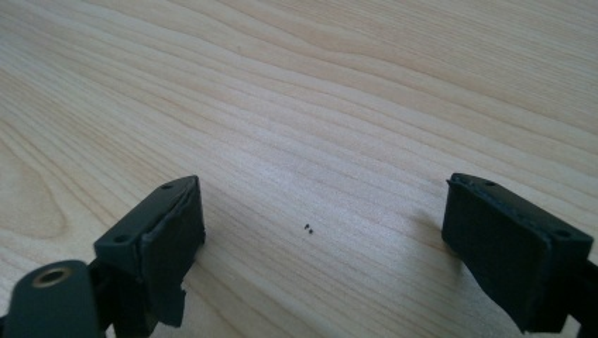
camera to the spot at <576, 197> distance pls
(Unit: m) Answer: 0.108
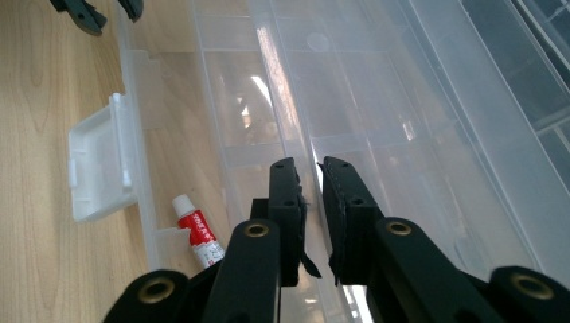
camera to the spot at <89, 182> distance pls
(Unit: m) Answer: 0.189
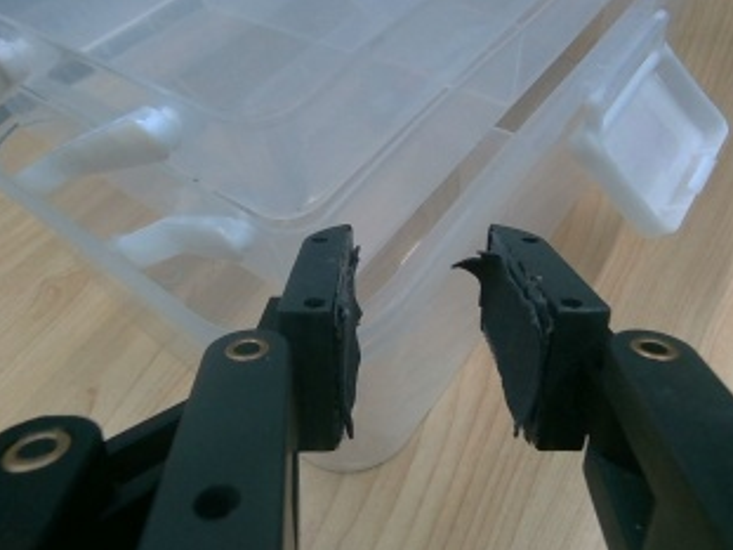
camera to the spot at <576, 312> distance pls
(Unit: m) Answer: 0.075
